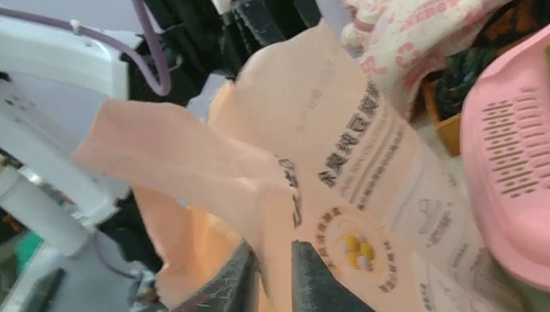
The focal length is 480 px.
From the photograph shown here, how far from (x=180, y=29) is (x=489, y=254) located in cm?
32.0

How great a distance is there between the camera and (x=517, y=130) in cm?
37.7

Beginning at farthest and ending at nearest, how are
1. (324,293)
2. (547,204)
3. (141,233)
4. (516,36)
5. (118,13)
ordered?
1. (118,13)
2. (141,233)
3. (516,36)
4. (547,204)
5. (324,293)

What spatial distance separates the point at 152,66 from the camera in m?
0.466

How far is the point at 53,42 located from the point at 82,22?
1.286 ft

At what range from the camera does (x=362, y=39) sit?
685mm

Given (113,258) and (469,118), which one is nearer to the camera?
(469,118)

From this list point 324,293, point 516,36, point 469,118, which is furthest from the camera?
point 516,36

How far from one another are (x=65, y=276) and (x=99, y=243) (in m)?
0.089

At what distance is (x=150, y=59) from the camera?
0.466 m

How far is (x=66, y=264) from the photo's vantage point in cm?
97.3

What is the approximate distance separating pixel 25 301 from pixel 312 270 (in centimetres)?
99.6

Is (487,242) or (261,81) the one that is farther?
(487,242)

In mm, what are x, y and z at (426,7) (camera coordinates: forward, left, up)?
(535, -170, 166)

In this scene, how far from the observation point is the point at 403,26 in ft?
1.816

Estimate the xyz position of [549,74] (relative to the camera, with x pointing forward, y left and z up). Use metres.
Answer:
(0.427, -0.251, 0.075)

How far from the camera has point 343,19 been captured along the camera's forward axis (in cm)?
80.0

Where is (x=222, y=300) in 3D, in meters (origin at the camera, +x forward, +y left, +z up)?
(0.094, 0.011, -0.029)

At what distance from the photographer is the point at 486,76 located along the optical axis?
0.431 meters

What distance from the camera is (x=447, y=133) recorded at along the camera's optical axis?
1.691 ft

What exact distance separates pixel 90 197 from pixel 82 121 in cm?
39.1

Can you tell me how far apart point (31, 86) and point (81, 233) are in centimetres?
30.5

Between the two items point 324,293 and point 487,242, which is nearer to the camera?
point 324,293
